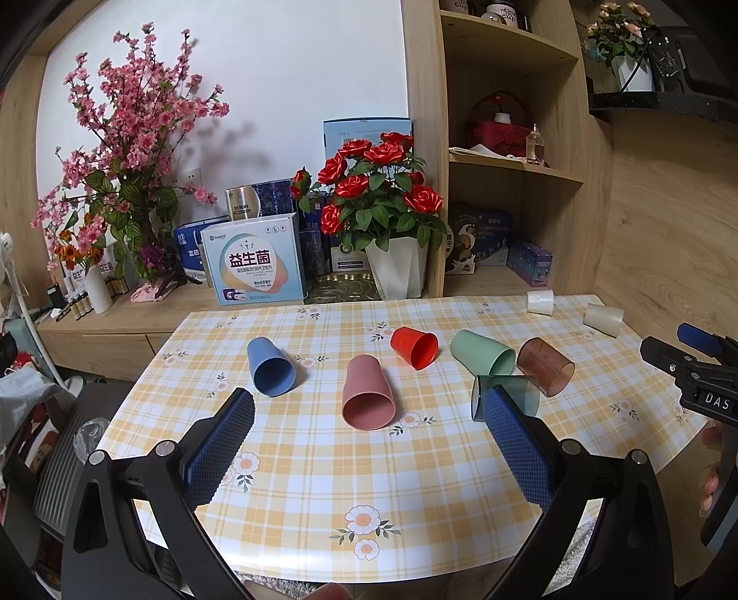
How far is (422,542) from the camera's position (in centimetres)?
22.4

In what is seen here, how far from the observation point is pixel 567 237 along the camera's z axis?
2.189 ft

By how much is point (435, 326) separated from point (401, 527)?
42.4 cm

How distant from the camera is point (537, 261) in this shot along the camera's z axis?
2.499ft

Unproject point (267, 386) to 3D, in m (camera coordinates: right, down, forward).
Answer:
(-0.164, 0.131, 0.436)

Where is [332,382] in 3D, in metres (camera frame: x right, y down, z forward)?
(-0.059, 0.127, 0.461)

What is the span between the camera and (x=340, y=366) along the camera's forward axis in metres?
0.50

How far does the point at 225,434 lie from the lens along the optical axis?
0.275ft

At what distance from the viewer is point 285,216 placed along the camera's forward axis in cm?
69.9

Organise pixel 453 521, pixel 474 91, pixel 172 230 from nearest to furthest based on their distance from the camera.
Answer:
pixel 453 521
pixel 474 91
pixel 172 230

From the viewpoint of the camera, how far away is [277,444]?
350 mm

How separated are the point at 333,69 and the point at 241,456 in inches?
42.06

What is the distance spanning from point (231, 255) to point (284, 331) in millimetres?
291

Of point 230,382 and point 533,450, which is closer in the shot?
point 533,450

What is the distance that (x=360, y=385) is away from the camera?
362mm

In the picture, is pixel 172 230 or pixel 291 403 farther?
pixel 172 230

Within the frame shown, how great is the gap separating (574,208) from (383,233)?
56.2cm
